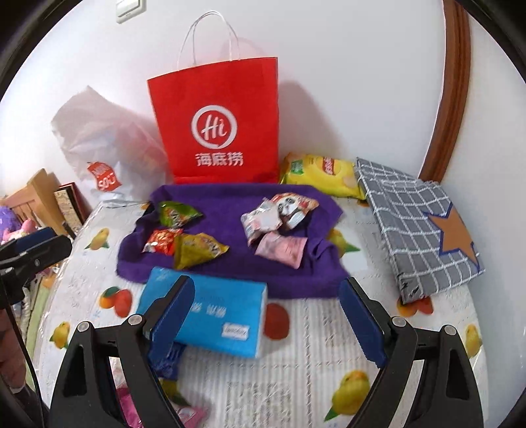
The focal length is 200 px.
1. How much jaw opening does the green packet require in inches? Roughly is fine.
2 inches
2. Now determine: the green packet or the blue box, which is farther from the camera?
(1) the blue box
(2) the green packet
2
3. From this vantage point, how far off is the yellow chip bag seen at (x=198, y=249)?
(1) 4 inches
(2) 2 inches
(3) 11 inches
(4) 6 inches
3
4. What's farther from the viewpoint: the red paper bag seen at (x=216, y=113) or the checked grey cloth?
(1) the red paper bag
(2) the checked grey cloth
2
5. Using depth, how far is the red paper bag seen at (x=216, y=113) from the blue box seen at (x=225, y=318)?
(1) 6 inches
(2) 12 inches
2
